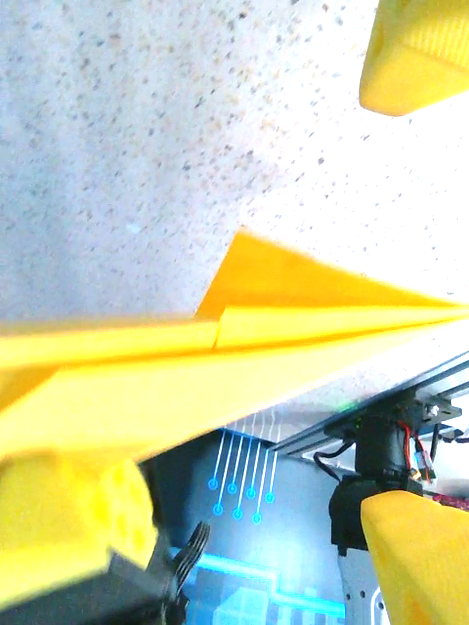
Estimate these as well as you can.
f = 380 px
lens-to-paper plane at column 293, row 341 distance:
116 millimetres
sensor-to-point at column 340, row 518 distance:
419 millimetres
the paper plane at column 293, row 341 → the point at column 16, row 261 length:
316 millimetres
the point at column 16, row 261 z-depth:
340 millimetres
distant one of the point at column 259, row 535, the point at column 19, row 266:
The point at column 259, row 535
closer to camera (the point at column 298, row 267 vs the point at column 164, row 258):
The point at column 298, row 267
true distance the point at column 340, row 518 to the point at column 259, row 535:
322 millimetres
